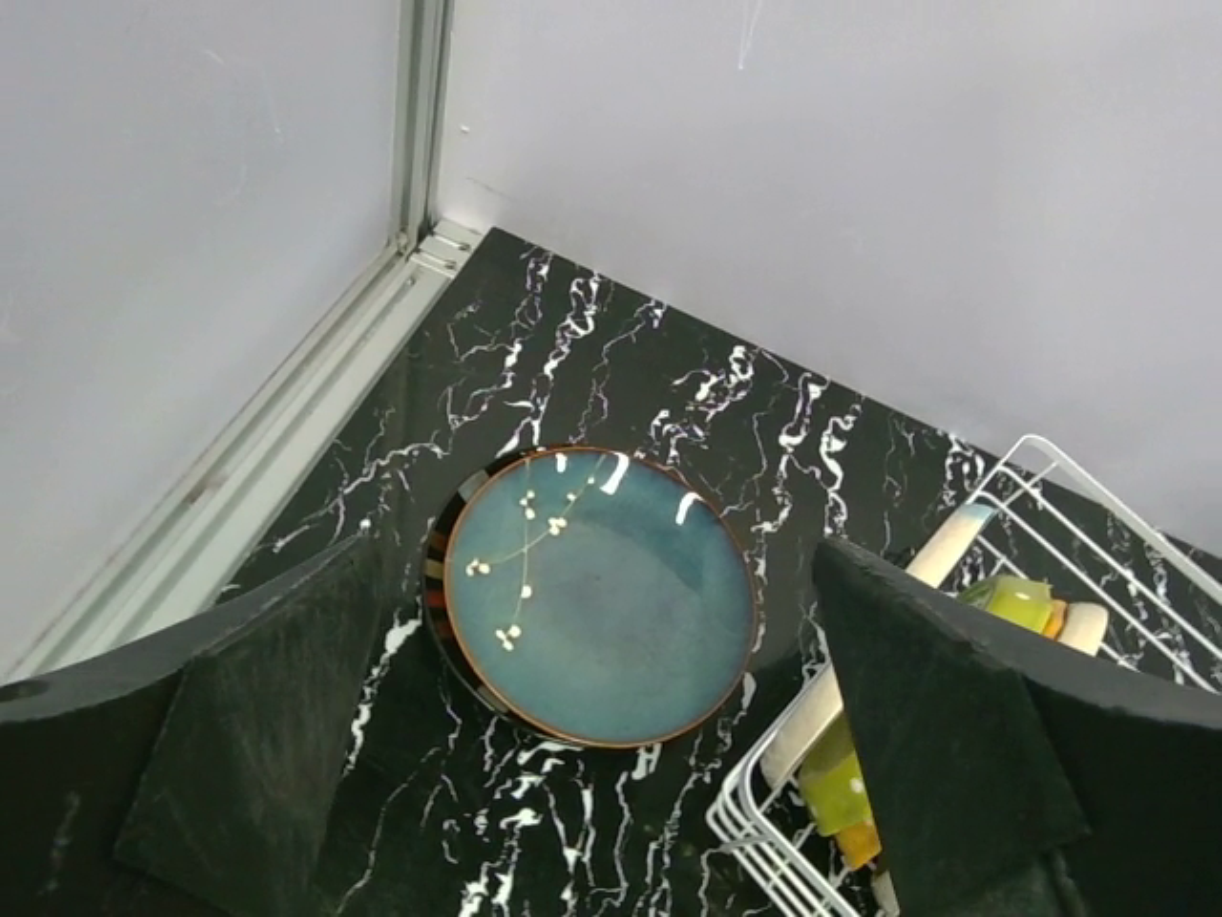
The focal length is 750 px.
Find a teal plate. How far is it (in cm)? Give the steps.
Pixel: (600, 600)
Edges: (485, 484), (712, 711)
Size in pixels = sqrt((712 - 485)**2 + (711 - 484)**2) = 321 px
Real size ~ 21.1 cm
Depth = focal length * real size / size in pixels = 750 * 21.1 / 321 = 49.3 cm
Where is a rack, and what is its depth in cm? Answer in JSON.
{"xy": [1142, 577], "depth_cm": 69.7}
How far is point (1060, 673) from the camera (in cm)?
8.2
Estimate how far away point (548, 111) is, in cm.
61.1
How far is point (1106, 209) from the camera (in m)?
0.529
